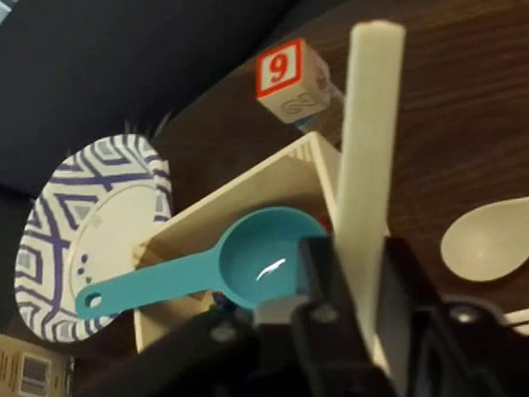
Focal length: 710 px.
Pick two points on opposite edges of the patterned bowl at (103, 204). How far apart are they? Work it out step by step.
True size ~ 15.0 cm
Edge pixels: (34, 332), (142, 137)
Size in the image = sqrt((142 - 34)**2 + (332 - 137)**2) = 223 px
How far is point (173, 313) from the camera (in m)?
0.405
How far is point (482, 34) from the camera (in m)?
0.388
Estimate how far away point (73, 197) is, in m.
0.532
